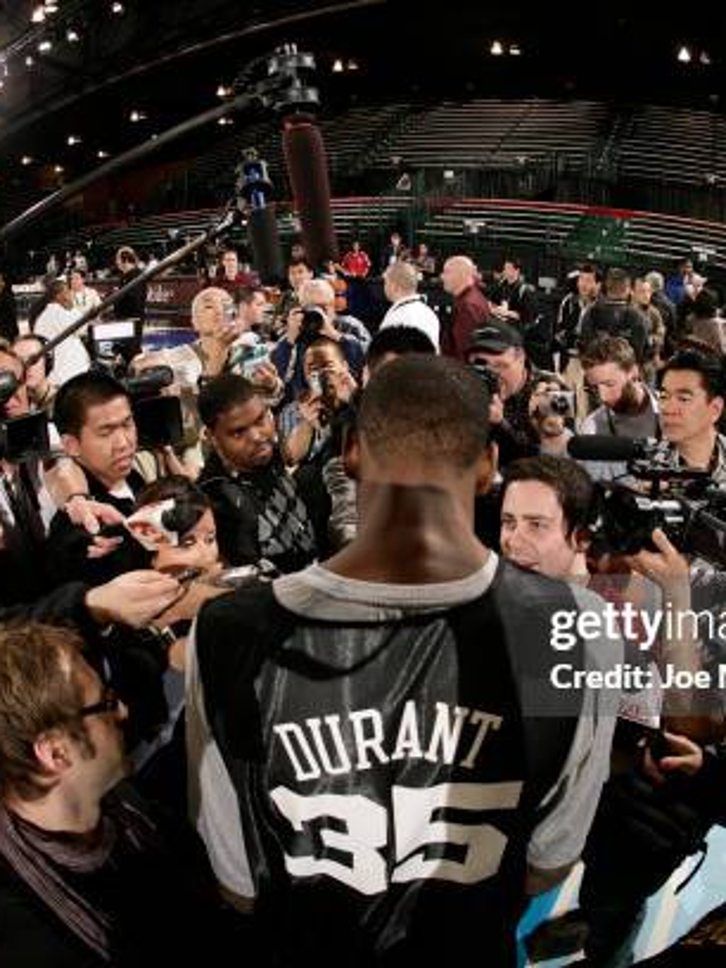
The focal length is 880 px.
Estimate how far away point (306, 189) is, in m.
2.09
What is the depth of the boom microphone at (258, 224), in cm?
217.6
